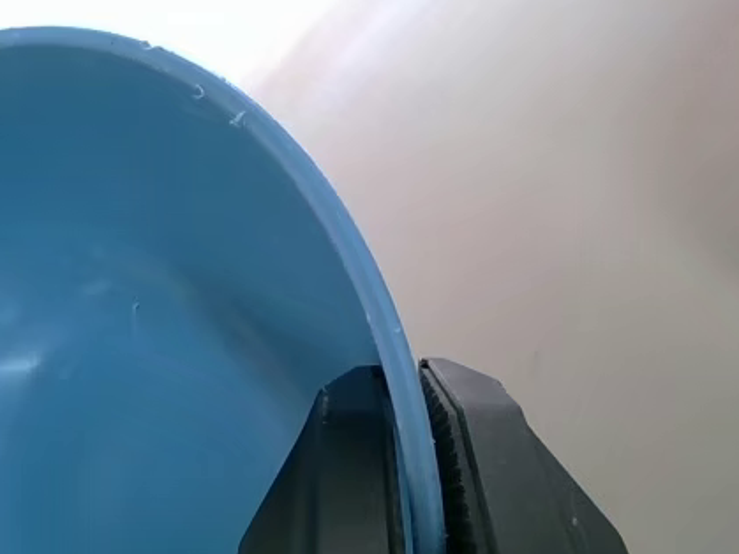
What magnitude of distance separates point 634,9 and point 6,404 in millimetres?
199

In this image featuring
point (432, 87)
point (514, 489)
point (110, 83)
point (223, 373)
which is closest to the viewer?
point (514, 489)

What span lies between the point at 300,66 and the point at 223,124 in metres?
0.187

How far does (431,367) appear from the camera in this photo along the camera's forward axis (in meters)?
0.086

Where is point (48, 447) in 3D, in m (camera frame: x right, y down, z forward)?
(-0.063, 0.034, 0.135)

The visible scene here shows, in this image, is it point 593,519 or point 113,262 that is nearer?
point 593,519

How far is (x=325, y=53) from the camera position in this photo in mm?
264

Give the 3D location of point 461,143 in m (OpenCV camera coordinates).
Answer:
(0.027, -0.039, 0.213)

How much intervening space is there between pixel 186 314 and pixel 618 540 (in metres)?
0.085

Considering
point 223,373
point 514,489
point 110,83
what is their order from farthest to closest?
point 223,373 → point 110,83 → point 514,489

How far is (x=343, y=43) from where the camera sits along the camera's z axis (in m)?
0.263

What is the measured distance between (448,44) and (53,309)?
0.524 feet

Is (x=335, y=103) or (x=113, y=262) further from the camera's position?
(x=335, y=103)

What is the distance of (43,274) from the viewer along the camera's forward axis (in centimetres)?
13.3

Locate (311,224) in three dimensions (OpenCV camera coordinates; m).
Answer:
(-0.007, -0.006, 0.086)

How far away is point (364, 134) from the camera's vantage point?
231 mm

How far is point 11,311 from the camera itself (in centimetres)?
13.5

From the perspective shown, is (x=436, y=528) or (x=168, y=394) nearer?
(x=436, y=528)

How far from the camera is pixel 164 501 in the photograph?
0.415ft

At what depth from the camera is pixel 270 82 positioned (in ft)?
0.879

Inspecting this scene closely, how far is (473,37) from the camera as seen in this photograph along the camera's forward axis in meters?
0.237

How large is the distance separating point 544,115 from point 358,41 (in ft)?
0.279

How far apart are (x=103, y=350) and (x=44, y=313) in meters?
0.014
